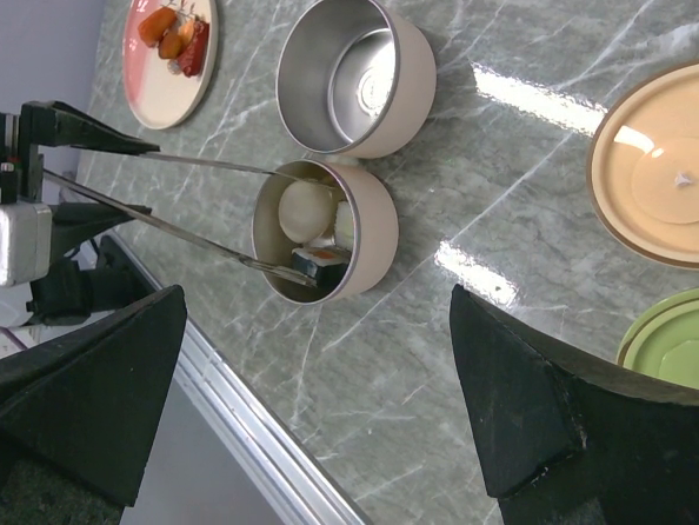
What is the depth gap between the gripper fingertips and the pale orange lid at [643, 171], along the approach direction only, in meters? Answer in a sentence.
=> The fingertips would come level with the pale orange lid at [643, 171] after a forward move of 0.118 m.
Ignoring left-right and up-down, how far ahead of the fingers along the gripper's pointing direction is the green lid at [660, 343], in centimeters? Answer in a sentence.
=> Along where the gripper points, the separation between its tips and the green lid at [660, 343] is 4.2 cm.
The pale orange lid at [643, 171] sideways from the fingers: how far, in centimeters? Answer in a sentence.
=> The left-right offset of the pale orange lid at [643, 171] with respect to the end effector is 18.3 cm right.
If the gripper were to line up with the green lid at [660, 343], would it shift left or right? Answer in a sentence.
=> Relative to the gripper, the green lid at [660, 343] is on the right.
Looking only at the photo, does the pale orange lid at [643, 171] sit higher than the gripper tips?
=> Yes.
